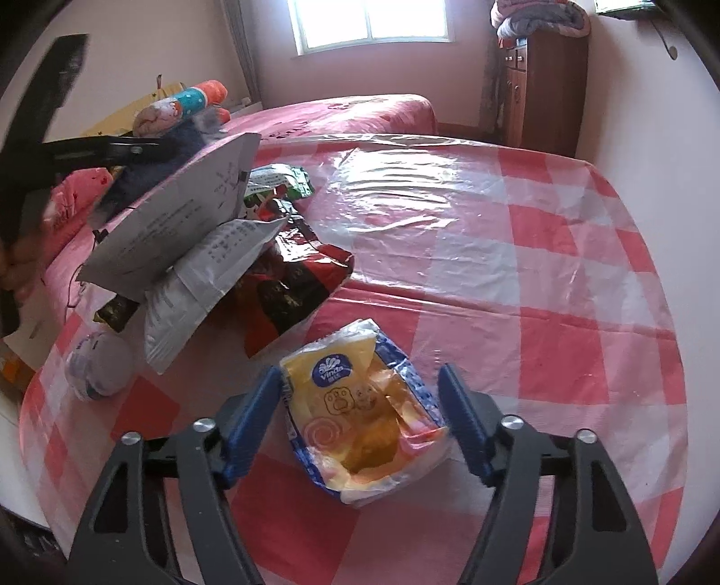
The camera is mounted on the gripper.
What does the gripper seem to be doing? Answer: It seems to be reaching down to pick up a small plastic packet.
Need the closer of the white pouch seen at x=202, y=287 and the table seen at x=517, y=279 to the camera. Answer in JSON. Answer: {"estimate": "white pouch"}
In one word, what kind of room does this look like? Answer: Bedroom
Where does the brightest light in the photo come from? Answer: A window at the back
